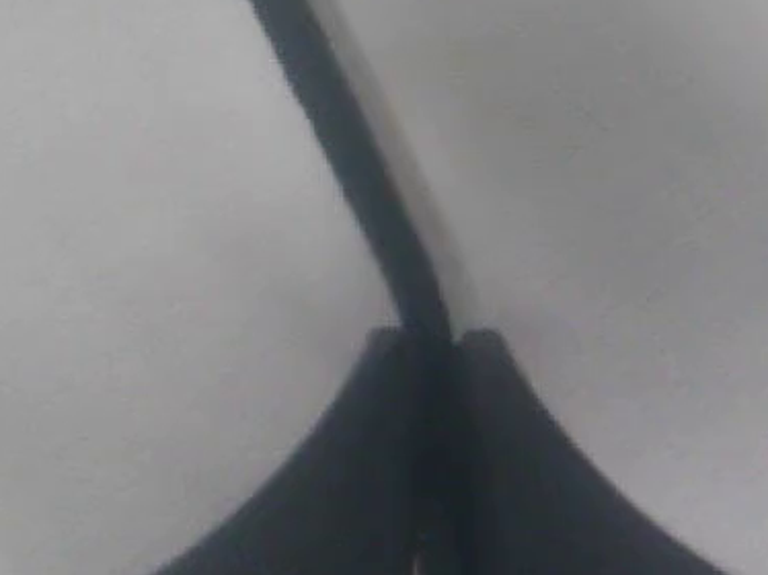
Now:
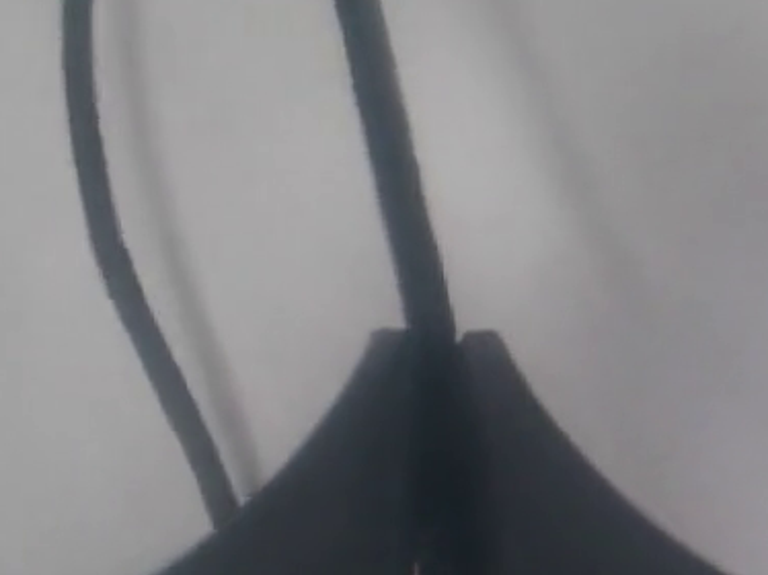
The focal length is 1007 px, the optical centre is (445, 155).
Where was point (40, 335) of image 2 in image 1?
out of view
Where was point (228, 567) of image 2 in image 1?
on the gripper
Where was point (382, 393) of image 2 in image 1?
on the gripper
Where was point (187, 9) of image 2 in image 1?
out of view
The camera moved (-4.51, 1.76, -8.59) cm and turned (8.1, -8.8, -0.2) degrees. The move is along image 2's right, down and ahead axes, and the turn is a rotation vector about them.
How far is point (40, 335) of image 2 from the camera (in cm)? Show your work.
Match in image 1: out of view, so can't triangulate
Depth ~ 26.6 cm
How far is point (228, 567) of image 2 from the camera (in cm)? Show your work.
Match in image 1: it moves with the camera, so can't triangulate
Depth ~ 6.7 cm
